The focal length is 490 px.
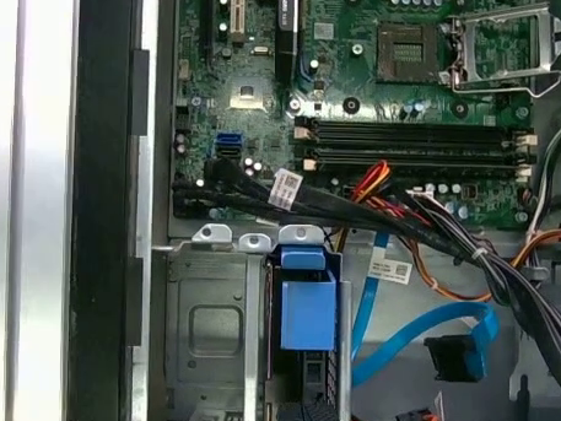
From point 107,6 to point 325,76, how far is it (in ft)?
0.619

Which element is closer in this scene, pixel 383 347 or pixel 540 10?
pixel 383 347

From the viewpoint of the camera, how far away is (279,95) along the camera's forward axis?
0.337 meters

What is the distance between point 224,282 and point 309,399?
16.0cm

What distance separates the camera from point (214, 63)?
1.104ft

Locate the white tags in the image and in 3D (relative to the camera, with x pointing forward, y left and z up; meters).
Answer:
[286, 190], at (0.257, -0.003, 0.010)

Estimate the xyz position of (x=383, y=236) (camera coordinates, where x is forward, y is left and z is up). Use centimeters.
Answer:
(28.5, -6.0, -1.5)

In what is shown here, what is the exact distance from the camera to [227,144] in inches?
12.89

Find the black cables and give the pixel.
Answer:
(227, 195)

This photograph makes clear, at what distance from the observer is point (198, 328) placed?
33.4 cm

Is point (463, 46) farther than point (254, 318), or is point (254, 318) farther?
point (463, 46)

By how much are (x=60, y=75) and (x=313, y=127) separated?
7.40 inches

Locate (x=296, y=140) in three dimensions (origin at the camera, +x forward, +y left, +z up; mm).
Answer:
(324, -10, 46)

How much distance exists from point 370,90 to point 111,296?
0.238m

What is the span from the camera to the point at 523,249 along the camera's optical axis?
314 mm

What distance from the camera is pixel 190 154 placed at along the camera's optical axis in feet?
1.083

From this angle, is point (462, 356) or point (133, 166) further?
point (133, 166)

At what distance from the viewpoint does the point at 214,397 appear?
0.329 meters

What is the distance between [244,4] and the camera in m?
0.327
